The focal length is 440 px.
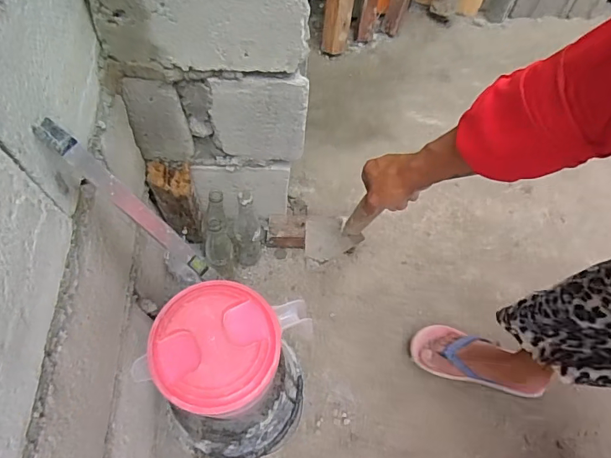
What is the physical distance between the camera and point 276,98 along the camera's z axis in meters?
0.72

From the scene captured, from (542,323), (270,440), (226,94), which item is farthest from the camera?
(270,440)

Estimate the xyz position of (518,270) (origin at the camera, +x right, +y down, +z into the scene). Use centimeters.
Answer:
(48.8, 9.5, 104.2)

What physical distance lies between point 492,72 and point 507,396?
38.66 inches

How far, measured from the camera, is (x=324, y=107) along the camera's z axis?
1.29 metres

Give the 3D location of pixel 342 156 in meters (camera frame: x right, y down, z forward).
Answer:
(0.099, -0.194, 1.201)

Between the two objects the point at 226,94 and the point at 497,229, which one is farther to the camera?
the point at 497,229

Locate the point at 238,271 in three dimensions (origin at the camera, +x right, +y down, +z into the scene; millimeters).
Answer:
(-154, 98, 1005)

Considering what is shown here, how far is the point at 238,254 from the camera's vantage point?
99.8 centimetres

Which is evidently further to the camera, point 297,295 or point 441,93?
point 441,93

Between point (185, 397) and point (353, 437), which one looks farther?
point (353, 437)

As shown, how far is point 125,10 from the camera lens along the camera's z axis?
582mm

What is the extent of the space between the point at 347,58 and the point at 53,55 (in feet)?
3.41

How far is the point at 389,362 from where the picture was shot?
3.005 ft

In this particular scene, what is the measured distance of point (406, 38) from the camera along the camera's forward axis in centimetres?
144.8

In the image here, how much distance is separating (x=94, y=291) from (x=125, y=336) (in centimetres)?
14.9

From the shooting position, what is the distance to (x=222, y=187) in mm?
938

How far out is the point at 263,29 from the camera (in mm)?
612

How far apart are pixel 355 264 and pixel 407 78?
2.171 feet

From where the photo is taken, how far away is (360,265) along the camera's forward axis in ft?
3.41

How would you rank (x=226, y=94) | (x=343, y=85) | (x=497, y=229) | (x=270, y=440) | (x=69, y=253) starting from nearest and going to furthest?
(x=69, y=253) → (x=226, y=94) → (x=270, y=440) → (x=497, y=229) → (x=343, y=85)

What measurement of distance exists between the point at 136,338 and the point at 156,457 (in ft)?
0.83

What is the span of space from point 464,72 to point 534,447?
1.05 m
